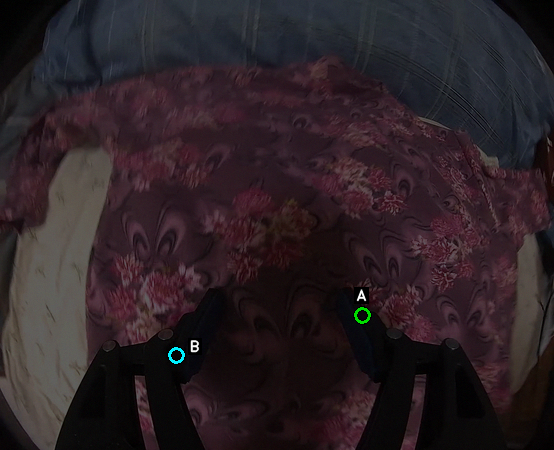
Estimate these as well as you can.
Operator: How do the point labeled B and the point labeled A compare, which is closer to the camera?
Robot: point labeled B
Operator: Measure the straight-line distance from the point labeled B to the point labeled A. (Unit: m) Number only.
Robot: 0.078
